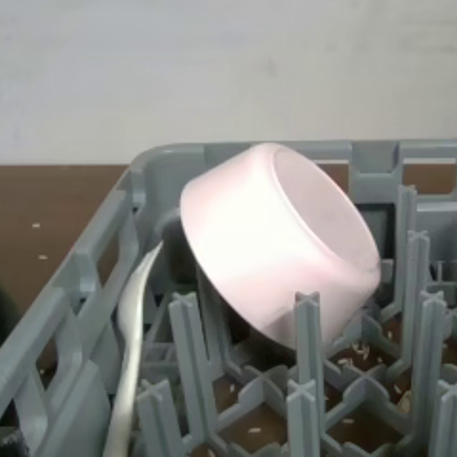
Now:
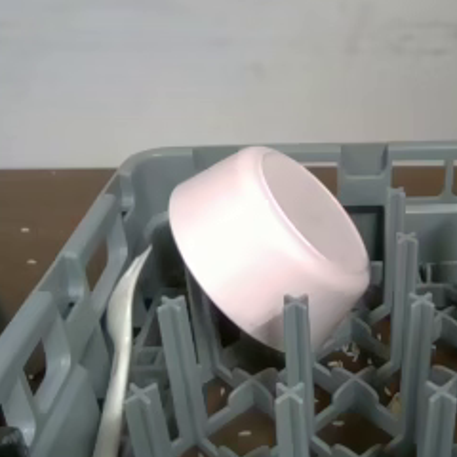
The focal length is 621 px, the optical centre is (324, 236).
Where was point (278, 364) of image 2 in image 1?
[289, 361]
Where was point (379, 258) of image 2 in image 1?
[390, 255]
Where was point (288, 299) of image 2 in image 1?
[299, 297]
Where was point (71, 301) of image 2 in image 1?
[82, 297]
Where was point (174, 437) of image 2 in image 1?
[184, 433]
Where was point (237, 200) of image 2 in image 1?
[248, 197]
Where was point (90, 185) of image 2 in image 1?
[101, 182]
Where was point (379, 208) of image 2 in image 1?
[391, 206]
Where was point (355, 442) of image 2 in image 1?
[365, 440]
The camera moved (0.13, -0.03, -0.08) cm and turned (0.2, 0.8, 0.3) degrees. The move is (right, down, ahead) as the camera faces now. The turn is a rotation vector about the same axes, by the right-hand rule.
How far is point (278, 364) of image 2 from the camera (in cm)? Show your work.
In image 1: (289, 361)
Lens distortion: small
Corrected for the turn = (289, 361) rotated by (-0.2, -0.8, -0.3) degrees = (281, 364)
Disparity in x = 281 - 278 = 3 px, too small to triangulate
Depth by eye ~ 35.5 cm
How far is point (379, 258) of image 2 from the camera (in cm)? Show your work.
In image 1: (390, 255)
Lens distortion: small
Corrected for the turn = (390, 255) rotated by (-0.2, -0.8, -0.3) degrees = (381, 257)
Disparity in x = 381 - 379 = 2 px, too small to triangulate
Depth by eye ~ 44.5 cm
